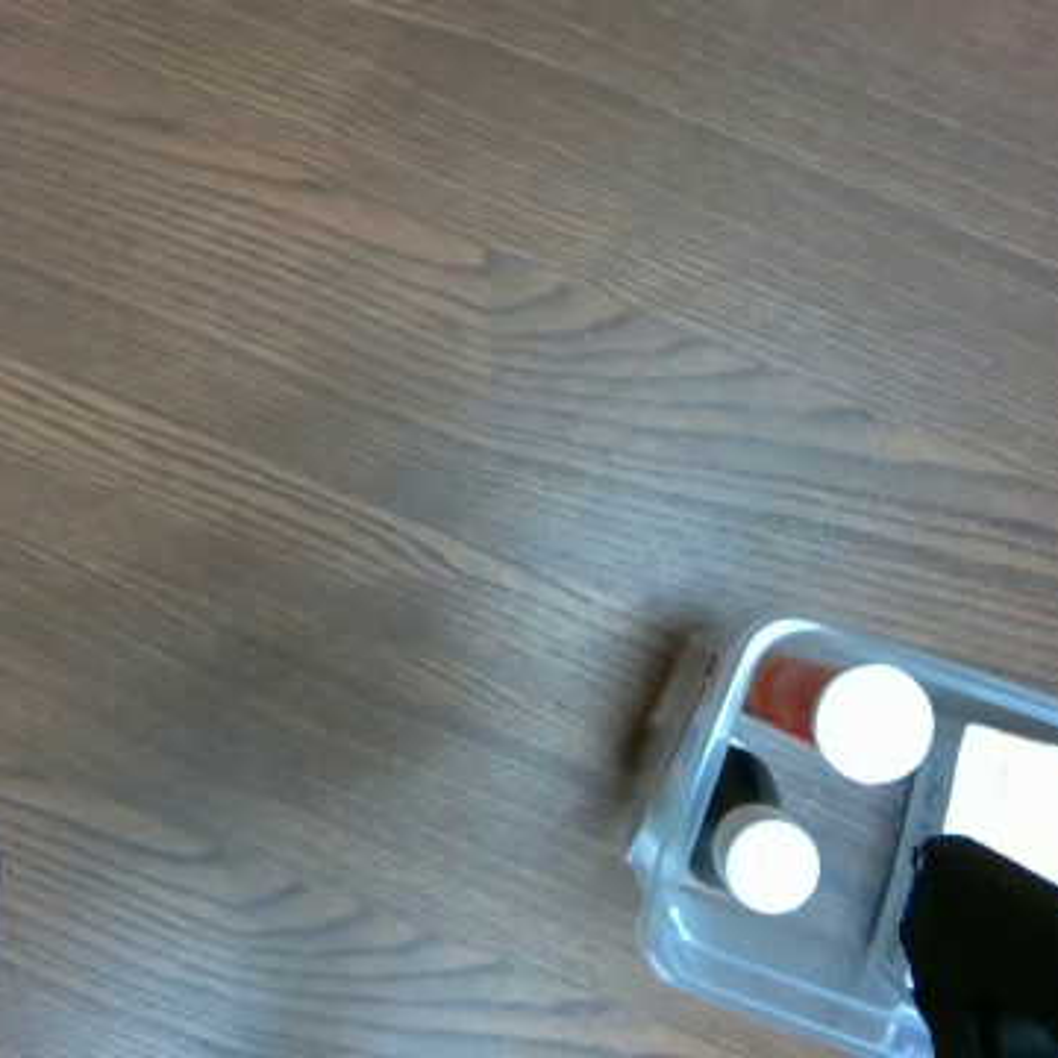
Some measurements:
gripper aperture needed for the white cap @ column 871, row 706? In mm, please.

Close to 35 mm.

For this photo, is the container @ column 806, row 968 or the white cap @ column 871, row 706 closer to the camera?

The nearer one is the white cap.

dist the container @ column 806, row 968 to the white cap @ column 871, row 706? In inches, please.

About 7.6 in, straight-line.

